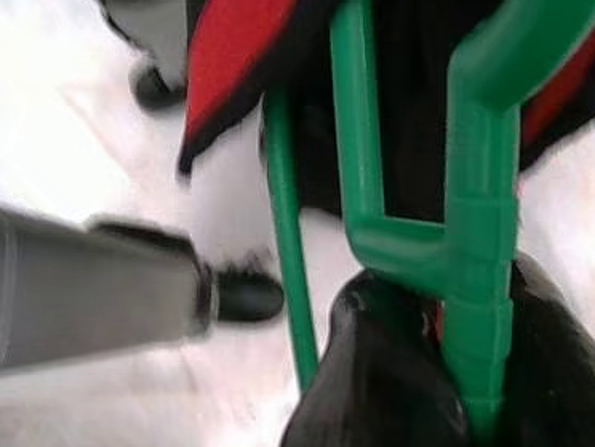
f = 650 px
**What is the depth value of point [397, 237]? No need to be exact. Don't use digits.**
Seven centimetres

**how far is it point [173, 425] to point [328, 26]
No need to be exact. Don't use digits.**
Seventy-four centimetres

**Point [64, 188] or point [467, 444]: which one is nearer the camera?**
Point [467, 444]

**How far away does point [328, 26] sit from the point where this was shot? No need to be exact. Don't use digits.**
Nine centimetres

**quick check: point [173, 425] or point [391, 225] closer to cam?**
Point [391, 225]

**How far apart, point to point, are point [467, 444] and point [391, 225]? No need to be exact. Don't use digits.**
Three centimetres

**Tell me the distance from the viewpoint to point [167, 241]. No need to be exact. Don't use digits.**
Forty-two centimetres

